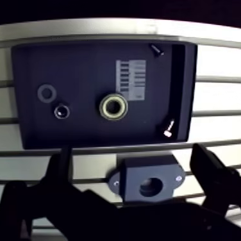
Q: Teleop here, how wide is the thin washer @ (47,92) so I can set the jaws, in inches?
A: 0.9 in
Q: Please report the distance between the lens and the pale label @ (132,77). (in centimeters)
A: 29.0 cm
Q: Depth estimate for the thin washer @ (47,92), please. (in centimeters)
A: 29.2 cm
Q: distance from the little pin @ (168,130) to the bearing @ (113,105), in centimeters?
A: 7.8 cm
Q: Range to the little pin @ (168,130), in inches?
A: 11.9 in
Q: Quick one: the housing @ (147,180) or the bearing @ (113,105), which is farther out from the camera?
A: The housing
